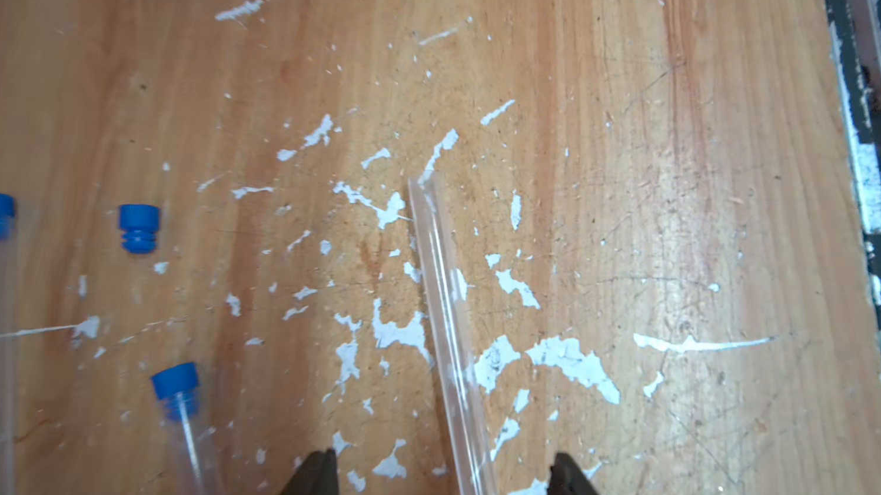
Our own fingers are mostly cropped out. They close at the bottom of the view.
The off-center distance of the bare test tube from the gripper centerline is 0.004 m to the right.
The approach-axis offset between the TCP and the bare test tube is 0.062 m.
